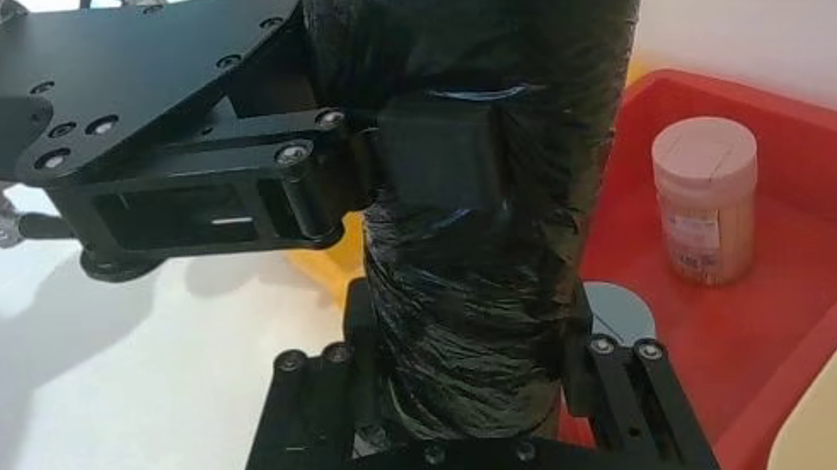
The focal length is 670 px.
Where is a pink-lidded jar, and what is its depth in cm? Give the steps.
Location: (703, 155)
Opposite edges: (704, 118), (704, 283)
Size in the image = 283 - 118 = 165 px
Actual size ≈ 8.9 cm
Depth = focal length × actual size / size in the image = 670 × 8.9 / 165 = 36.1 cm
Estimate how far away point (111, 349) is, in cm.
45.6
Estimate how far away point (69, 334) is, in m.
0.48
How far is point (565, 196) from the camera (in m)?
0.13
